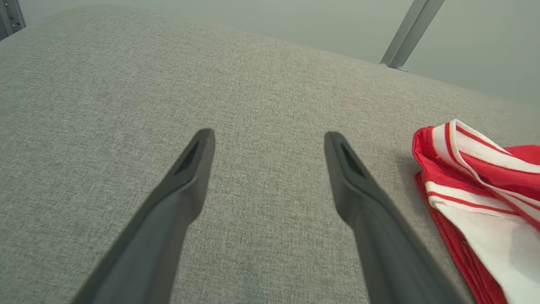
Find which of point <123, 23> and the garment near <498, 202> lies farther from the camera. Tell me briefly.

Point <123, 23> is the more distant one.

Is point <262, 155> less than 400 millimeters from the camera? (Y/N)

Y

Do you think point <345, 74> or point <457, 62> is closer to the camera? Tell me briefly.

Point <345, 74> is the nearer one.

